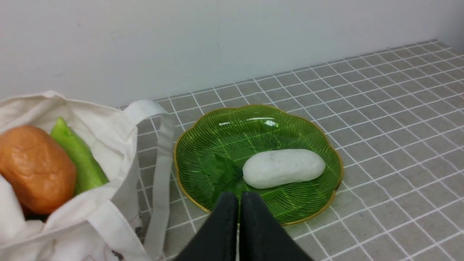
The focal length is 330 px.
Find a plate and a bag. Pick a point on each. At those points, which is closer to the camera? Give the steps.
Plate: at (236, 132), depth ~ 51.4 cm
Bag: at (86, 233), depth ~ 29.2 cm
Comparison: 29.2 < 51.4
Closer to the camera: bag
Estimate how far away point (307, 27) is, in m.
0.616
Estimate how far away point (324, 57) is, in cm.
68.5
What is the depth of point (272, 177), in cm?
41.8
